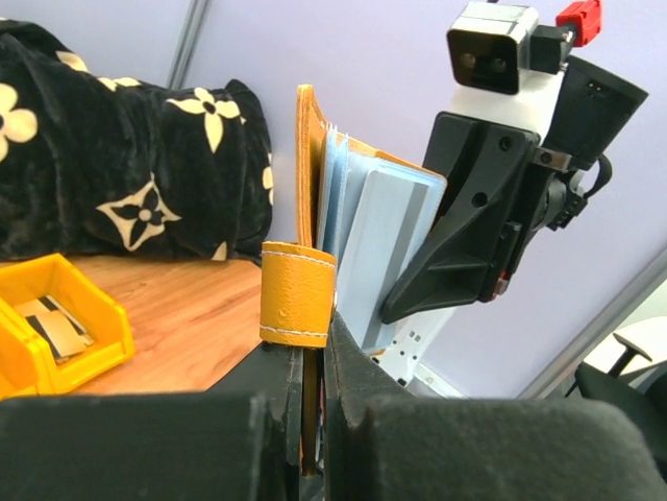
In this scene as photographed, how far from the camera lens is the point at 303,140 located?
0.390 ft

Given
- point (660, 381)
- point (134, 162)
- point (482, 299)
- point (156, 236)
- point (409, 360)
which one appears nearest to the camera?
point (482, 299)

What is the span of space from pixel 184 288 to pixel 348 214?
69.4 centimetres

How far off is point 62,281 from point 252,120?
0.486m

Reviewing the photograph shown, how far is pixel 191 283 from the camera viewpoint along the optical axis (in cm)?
83.5

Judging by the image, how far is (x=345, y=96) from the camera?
2.972 feet

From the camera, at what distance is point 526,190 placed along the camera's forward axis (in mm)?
249

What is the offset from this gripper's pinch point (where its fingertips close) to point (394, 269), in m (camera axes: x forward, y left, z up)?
(0.071, -0.035, 0.011)

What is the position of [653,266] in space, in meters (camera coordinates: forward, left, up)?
(0.740, -0.519, -0.026)

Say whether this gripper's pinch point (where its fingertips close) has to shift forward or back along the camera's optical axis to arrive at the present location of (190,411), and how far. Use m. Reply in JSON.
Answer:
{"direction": "back", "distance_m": 0.116}

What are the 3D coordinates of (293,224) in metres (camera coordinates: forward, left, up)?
(1.023, 0.092, 0.058)

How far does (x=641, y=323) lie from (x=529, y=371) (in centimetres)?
208.0

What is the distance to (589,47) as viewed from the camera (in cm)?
72.2

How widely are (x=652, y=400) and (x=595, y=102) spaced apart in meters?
2.676

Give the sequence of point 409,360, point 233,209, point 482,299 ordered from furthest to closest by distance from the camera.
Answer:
point 233,209 > point 409,360 > point 482,299

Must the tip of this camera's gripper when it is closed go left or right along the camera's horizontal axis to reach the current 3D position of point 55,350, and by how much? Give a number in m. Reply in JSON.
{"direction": "left", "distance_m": 0.360}

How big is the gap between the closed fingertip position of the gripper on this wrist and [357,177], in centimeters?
6.2

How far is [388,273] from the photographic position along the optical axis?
0.717 feet

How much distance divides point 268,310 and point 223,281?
31.69 inches

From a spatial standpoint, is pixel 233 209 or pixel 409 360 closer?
pixel 409 360

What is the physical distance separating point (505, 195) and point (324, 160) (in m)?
0.140

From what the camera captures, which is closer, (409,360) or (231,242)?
(409,360)

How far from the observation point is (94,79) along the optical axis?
70.9 centimetres

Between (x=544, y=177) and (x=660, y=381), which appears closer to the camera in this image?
(x=544, y=177)

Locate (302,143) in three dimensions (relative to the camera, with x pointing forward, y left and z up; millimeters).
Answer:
(119, 8, 28)

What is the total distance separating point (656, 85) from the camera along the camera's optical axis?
69.7 cm

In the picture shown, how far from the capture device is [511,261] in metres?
0.268
